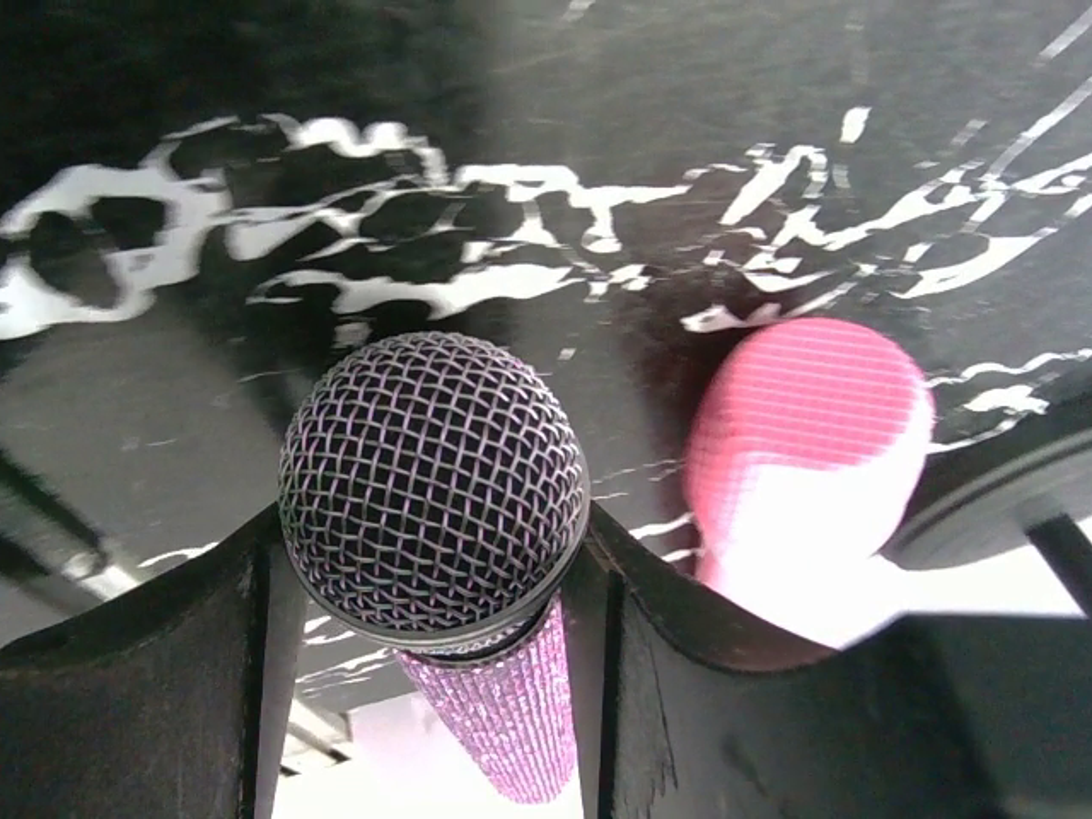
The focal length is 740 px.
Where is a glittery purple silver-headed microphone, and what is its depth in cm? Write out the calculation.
Pixel: (434, 473)
Opposite edges: (290, 557), (564, 572)
Size in pixels = sqrt((564 - 290)^2 + (572 - 557)^2) = 274 px
Actual size ≈ 4.2 cm
Distance from the camera = focal length * actual size / size in pixels = 740 * 4.2 / 274 = 11.3 cm
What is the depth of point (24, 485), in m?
0.138
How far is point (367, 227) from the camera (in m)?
0.107
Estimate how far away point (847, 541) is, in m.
0.140
